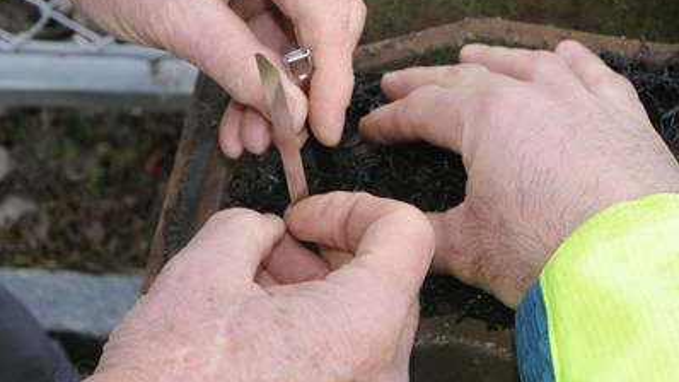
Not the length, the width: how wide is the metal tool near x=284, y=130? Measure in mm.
11 mm.
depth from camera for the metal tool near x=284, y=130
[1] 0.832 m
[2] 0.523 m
1
